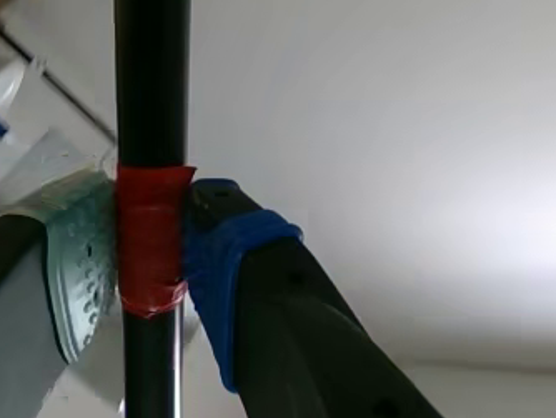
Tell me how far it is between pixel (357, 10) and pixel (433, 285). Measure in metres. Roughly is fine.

around 1.1 m

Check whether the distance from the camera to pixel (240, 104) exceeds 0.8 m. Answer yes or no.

yes

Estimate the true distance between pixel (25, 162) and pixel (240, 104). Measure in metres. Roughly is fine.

around 0.9 m

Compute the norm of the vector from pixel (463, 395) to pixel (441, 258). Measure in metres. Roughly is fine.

around 0.7 m

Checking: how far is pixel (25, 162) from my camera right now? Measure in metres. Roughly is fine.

around 2.3 m

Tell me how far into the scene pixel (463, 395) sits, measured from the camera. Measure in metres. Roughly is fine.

around 2.4 m

